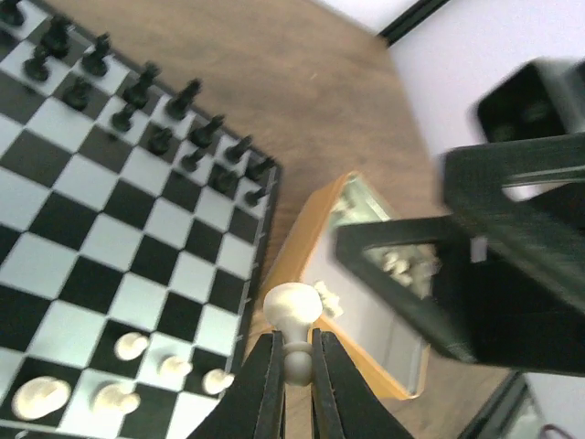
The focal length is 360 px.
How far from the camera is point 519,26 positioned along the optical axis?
64.4 centimetres

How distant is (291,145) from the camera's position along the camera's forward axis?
437 mm

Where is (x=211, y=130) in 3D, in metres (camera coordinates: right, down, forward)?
(-0.076, -0.083, 0.323)

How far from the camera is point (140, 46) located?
13.21 inches

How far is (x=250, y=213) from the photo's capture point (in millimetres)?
337

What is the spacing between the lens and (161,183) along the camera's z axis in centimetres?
28.4

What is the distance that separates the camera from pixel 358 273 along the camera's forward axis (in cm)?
14.3

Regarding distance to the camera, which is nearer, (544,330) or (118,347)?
(544,330)

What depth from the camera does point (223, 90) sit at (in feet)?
1.282

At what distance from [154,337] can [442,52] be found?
772mm

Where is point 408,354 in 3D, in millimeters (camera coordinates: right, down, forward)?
(122, 144, 389)

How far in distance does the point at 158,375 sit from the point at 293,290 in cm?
18.8

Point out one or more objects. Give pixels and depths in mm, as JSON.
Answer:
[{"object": "wooden tray", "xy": [302, 238], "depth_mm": 347}]

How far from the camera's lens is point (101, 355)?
0.217 m

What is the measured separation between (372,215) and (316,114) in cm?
16.5

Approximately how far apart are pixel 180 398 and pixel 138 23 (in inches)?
13.25

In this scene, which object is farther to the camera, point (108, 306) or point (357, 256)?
point (108, 306)

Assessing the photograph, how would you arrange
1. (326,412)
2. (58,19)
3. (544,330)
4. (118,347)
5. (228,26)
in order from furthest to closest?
(228,26) → (58,19) → (118,347) → (544,330) → (326,412)
